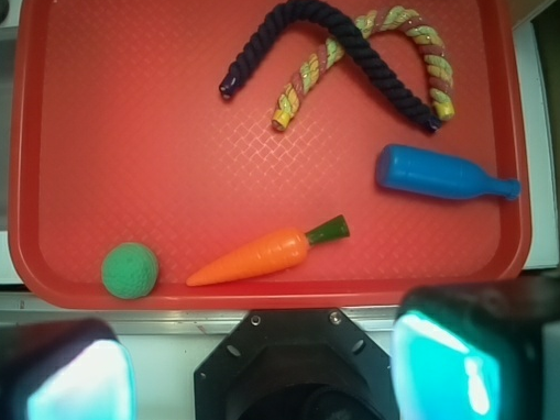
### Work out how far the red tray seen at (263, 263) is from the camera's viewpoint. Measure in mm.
268mm.

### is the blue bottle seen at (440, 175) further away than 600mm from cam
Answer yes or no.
No

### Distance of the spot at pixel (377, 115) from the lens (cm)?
About 30cm from the camera.

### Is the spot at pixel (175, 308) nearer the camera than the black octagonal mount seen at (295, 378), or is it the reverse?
Going with the black octagonal mount seen at (295, 378).

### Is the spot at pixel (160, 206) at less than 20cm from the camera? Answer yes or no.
No

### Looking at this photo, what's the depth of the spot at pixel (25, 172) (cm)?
The camera is 27cm from the spot at pixel (25, 172).

